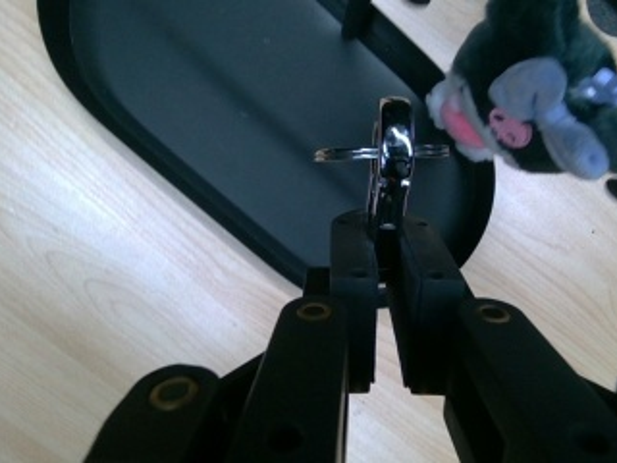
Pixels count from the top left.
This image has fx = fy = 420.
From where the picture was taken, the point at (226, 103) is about 0.271 m away.
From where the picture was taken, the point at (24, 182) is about 0.279 m away.
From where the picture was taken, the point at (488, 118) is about 0.151 m away.
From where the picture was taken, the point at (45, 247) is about 0.283 m away.
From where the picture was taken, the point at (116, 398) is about 0.292 m away.
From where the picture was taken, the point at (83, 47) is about 0.270 m away.
